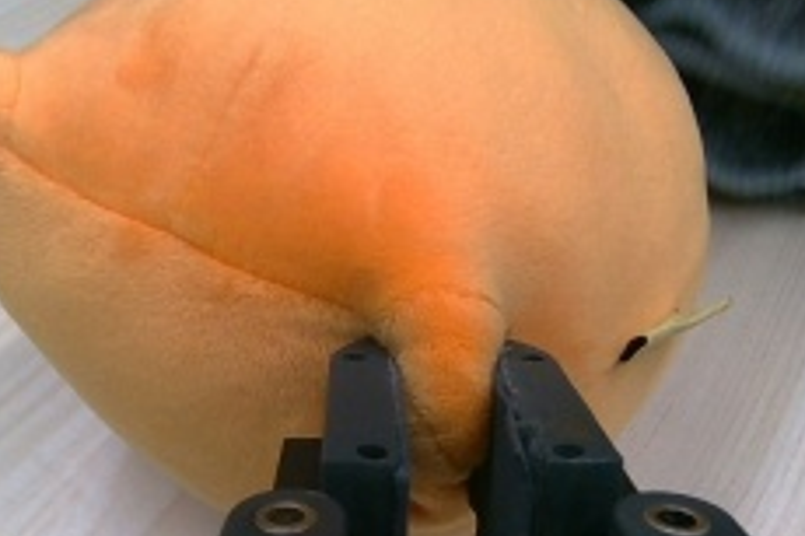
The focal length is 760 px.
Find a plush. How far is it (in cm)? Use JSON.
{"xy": [337, 145], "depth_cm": 9.2}
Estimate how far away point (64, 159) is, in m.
0.10
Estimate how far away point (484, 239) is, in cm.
9.1
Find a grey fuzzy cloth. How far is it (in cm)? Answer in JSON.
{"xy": [789, 29], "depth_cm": 19.2}
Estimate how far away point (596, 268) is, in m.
0.10
